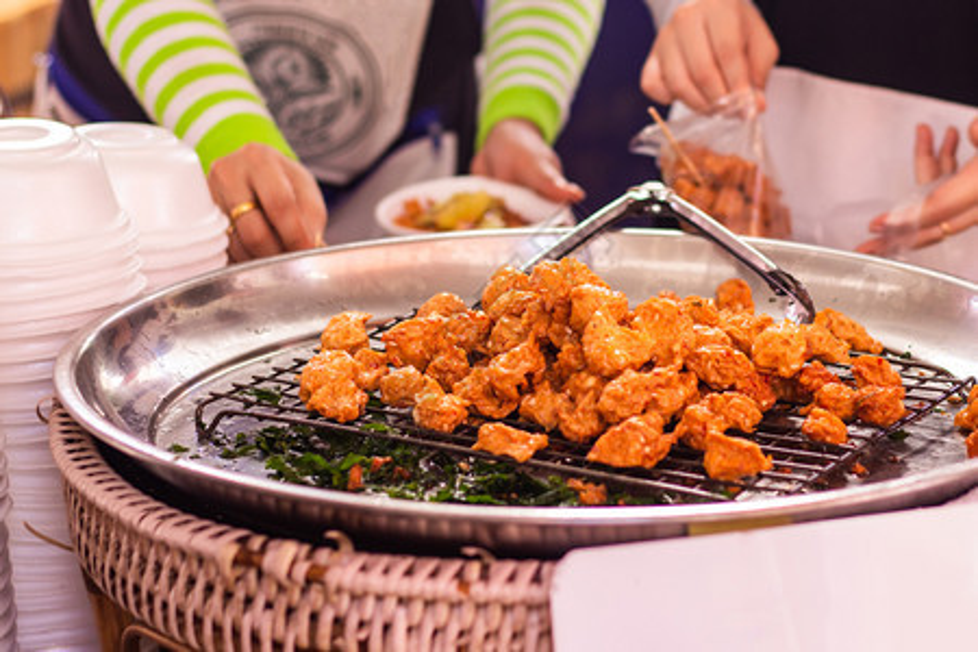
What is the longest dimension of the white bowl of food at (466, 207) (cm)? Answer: 16.0 centimetres
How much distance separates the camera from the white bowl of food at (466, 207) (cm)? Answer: 132.4 centimetres
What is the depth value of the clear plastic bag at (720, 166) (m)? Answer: 1.188 metres
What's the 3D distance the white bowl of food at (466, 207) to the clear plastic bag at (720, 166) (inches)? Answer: 9.2 inches
